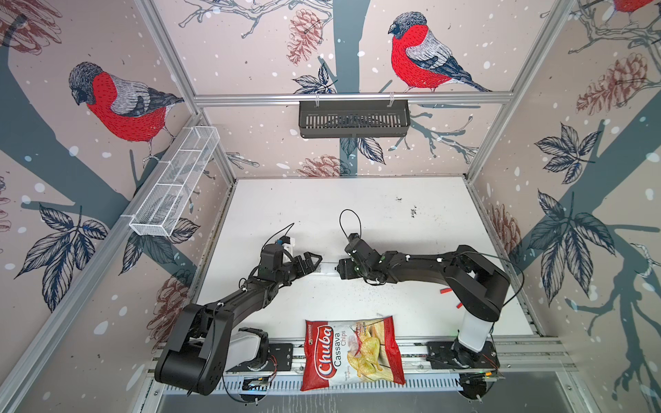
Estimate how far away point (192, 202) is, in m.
0.987
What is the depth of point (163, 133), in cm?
84.2
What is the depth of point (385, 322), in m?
0.785
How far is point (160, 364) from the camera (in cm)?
41.5
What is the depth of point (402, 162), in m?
1.237
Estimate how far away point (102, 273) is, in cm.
56.5
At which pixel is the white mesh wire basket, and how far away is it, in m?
(158, 214), 0.720 m
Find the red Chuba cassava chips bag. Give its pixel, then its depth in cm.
(340, 352), 71.3 cm
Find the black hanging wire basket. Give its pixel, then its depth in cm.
(317, 121), 97.0 cm
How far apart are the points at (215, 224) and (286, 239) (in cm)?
48.8
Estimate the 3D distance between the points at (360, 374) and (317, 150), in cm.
87.8
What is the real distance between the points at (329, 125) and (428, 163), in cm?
52.9
